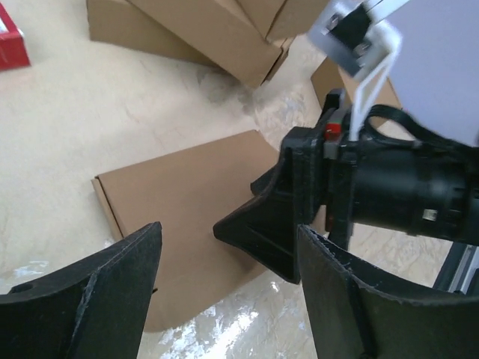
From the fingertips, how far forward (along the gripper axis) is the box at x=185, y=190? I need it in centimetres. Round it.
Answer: 10 centimetres
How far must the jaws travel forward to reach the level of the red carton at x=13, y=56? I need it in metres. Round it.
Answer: 0.22 metres
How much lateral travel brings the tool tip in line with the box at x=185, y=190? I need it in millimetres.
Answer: Left: 47 millimetres
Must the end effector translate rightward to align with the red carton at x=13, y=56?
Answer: No
